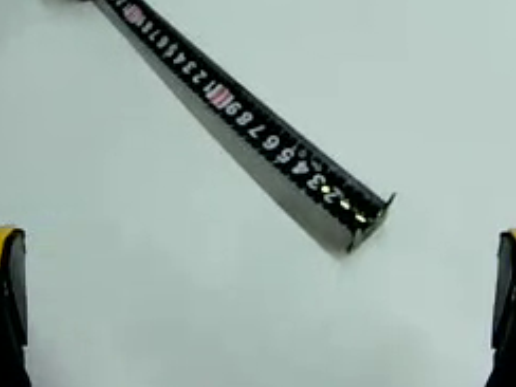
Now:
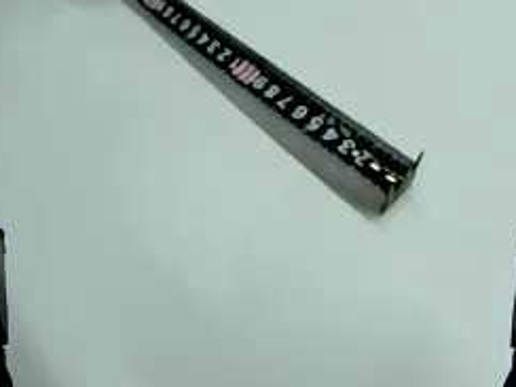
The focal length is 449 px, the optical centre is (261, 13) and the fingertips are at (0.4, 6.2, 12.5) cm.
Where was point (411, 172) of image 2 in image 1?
[381, 212]
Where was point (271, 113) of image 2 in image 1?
[242, 141]
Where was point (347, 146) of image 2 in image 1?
[317, 182]
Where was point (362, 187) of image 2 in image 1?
[330, 225]
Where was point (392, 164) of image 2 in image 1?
[362, 203]
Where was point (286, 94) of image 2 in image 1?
[259, 122]
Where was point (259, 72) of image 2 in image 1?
[232, 97]
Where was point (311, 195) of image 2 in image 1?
[280, 228]
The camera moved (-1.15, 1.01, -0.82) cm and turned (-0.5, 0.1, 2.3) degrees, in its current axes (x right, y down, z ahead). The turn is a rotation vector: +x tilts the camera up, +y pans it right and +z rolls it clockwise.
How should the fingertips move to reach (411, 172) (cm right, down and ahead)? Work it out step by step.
Same point in image 1: (381, 212)
Lens distortion: too large to triangulate
Depth by eye ≈ 17.7 cm
Right of the camera ≈ 6.4 cm
Down from the camera ≈ 6.8 cm
From the fingertips = (right, down, depth) - fingertips = (6.4, 6.8, 17.7) - (0.4, 6.2, 12.5) = (6.0, 0.6, 5.2) cm
Would closing now pinch that exact spot? no
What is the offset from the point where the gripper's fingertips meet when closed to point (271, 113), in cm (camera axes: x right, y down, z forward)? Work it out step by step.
Same point in image 1: (242, 141)
Lens distortion: small
With the camera's turn undone = (242, 141) rotated by (0.5, -0.1, -2.3) degrees = (246, 137)
Disparity in x = 246 - 271 = -25 px
Pixels from centre = 246 - 261 = -15 px
Depth = (focal length × move right - pixels from centre × move ahead) / disparity = (449 × (-1.15) - (-15) × (-0.82)) / (-25) = (-516.35 - 12.3) / (-25) = -528.65 / (-25) = 21.1 cm
Right of the camera = (x - centre x) × depth / focal length = (271 - 261) × 21.1 / 449 = 0.5 cm
Down from the camera = (y - centre y) × depth / focal length = (113 - 13) × 21.1 / 449 = 4.7 cm
From the fingertips = (right, down, depth) - fingertips = (0.5, 4.7, 21.1) - (0.4, 6.2, 12.5) = (0.1, -1.5, 8.6) cm
Would closing now pinch that exact spot? no
